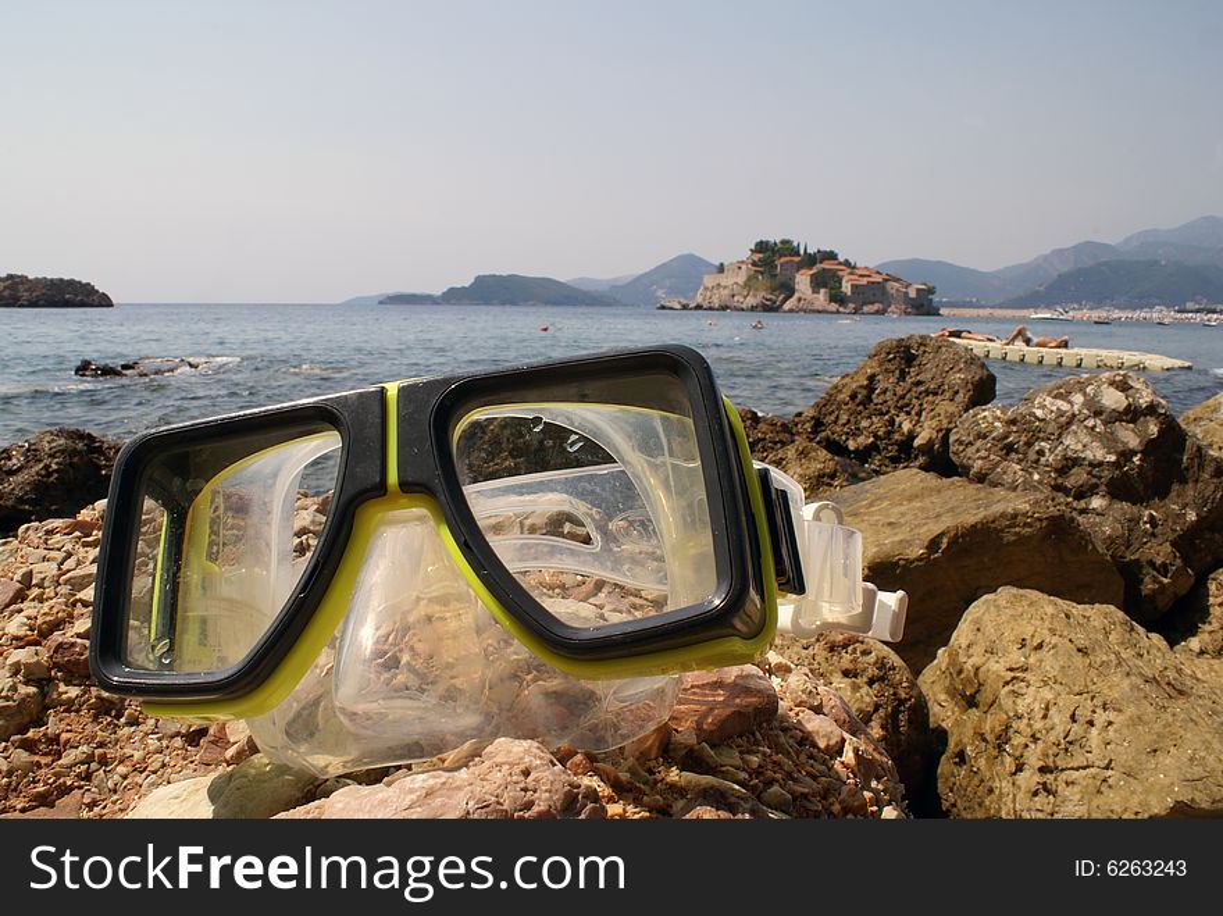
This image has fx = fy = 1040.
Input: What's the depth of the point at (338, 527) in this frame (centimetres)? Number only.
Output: 23.6
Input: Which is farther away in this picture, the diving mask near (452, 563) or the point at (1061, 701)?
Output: point at (1061, 701)
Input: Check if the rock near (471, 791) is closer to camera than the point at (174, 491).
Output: yes
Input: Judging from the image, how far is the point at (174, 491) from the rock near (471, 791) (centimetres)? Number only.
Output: 11.4
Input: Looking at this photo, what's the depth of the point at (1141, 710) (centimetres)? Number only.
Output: 34.5
